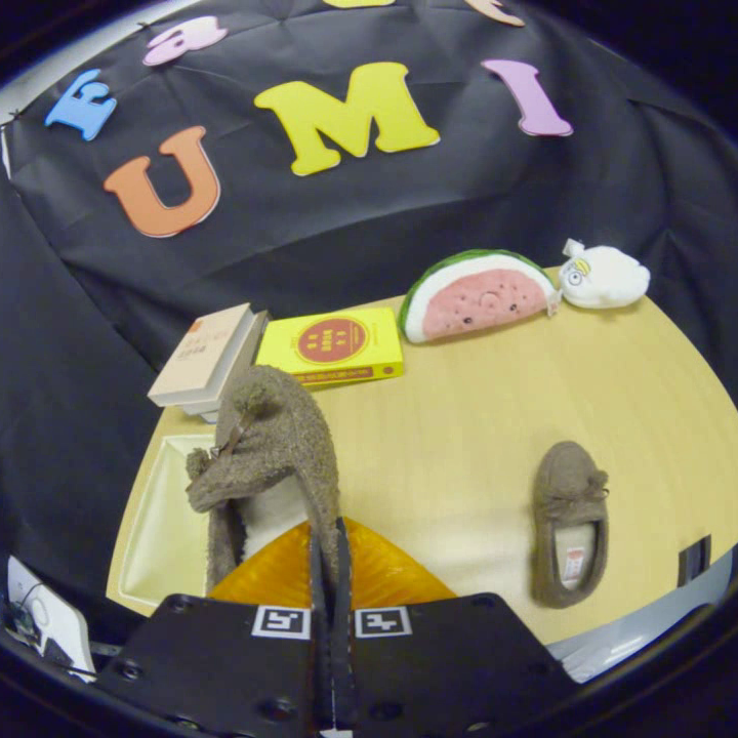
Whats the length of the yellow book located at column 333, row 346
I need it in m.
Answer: Approximately 0.267 m
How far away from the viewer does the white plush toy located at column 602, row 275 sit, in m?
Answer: Approximately 0.455 m
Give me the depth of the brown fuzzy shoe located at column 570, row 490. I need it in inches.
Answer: Approximately 10.6 in
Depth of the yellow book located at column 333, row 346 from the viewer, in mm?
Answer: Approximately 599 mm
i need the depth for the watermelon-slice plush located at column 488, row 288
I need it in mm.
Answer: Approximately 519 mm
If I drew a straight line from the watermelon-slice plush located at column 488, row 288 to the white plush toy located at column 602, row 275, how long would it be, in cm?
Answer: Approximately 25.9 cm
